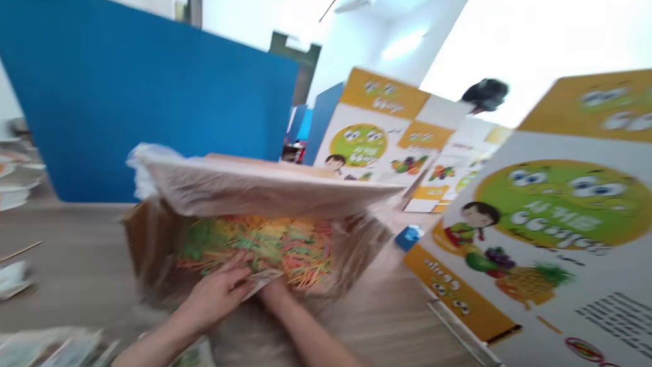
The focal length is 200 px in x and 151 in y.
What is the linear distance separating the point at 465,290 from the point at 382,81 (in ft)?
2.277

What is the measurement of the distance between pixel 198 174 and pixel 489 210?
1.740 feet

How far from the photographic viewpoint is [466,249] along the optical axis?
453 millimetres

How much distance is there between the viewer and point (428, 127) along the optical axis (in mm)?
710

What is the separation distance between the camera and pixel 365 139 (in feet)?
2.180

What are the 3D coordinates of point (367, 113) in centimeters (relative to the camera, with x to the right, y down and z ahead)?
(11.5, -26.3, 61.3)

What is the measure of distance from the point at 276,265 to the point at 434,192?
3.125 feet

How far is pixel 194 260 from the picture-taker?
15.32 inches

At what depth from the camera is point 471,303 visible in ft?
1.408

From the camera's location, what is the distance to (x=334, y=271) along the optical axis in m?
0.415

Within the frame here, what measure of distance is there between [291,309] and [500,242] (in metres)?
0.422

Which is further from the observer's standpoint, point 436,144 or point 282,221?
point 436,144

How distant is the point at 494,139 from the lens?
973 mm

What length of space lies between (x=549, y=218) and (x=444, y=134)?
1.683ft

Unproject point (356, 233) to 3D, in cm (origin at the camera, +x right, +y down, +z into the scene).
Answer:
(5.8, 13.1, 38.8)

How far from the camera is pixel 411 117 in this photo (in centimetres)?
66.7

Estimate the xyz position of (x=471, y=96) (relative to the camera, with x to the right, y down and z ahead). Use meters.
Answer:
(0.774, -0.619, 1.225)

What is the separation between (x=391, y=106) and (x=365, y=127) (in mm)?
101

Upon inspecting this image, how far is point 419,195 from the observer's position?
104.0cm
